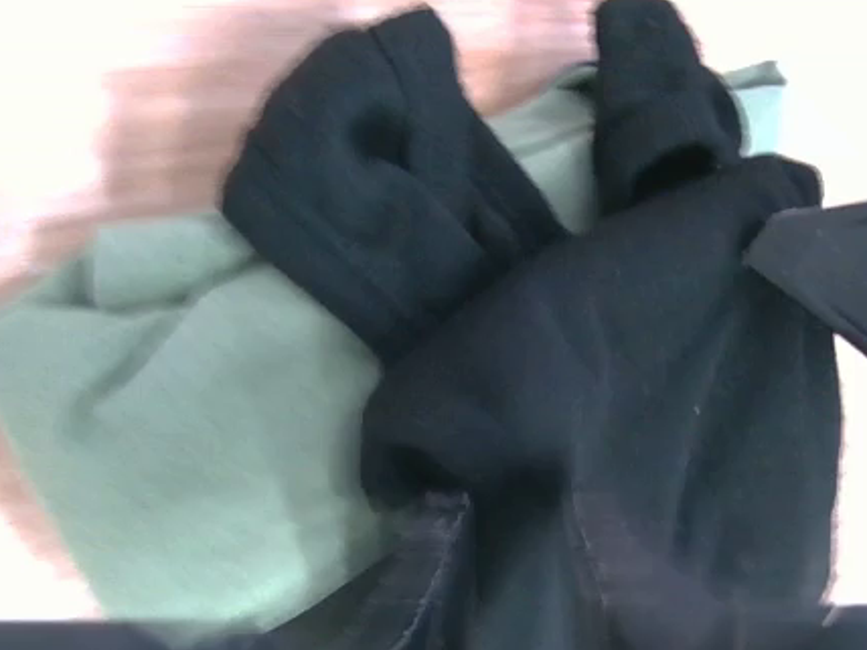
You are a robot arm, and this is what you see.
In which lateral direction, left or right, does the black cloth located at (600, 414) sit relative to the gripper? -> Right
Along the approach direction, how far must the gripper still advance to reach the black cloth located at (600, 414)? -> Roughly 0.8 inches
